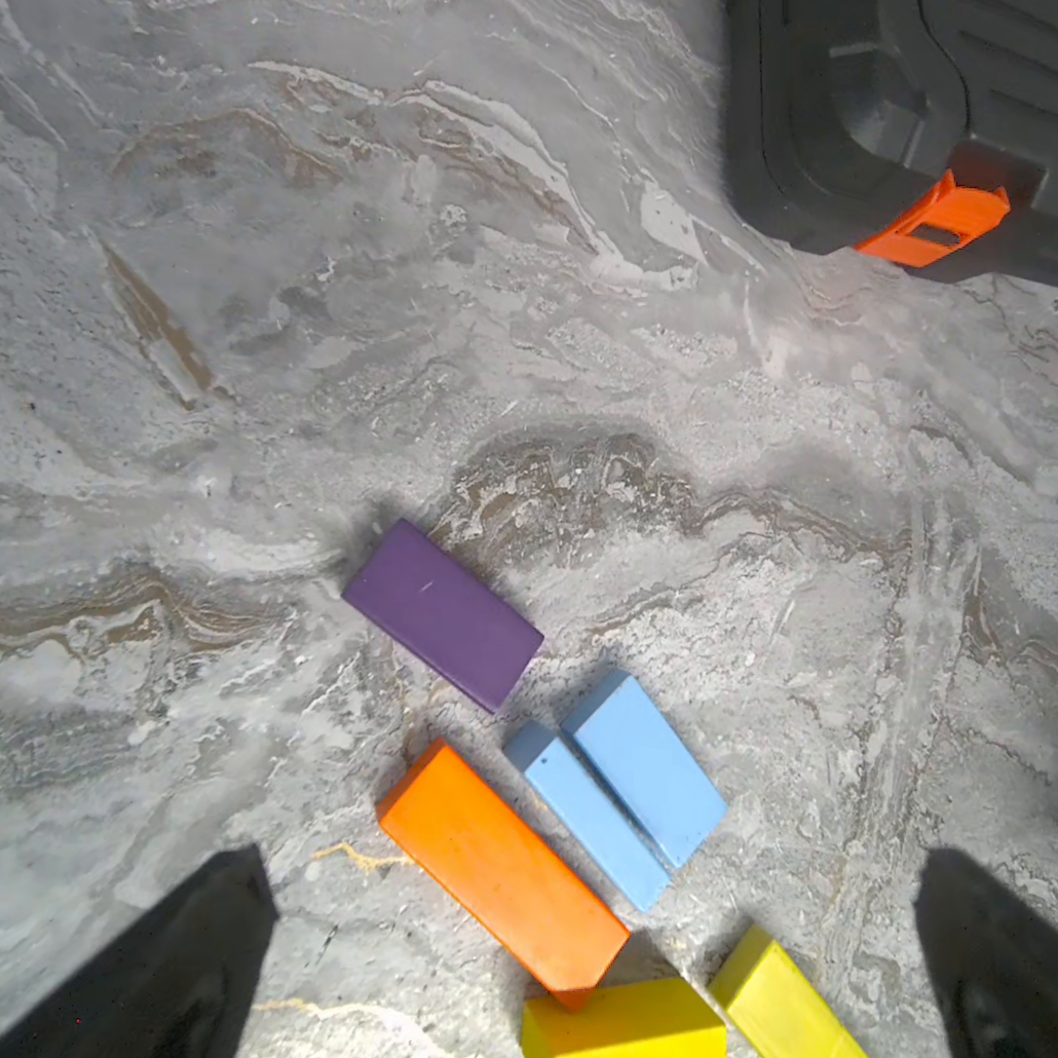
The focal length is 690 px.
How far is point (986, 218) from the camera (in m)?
0.261
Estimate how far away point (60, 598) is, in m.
0.194
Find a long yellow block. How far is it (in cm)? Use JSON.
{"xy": [761, 987], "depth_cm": 24.5}
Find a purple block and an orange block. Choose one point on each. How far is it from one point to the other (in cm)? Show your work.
Purple block: at (412, 590), depth ≈ 21.4 cm
Orange block: at (453, 825), depth ≈ 21.2 cm
Offset across the image ≈ 6.9 cm
Depth offset = 21.4 − 21.2 = 0.2 cm
Straight-line distance = √(offset across the image² + depth offset²) = √(6.9² + 0.2²) = 6.9 cm
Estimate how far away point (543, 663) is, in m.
0.242
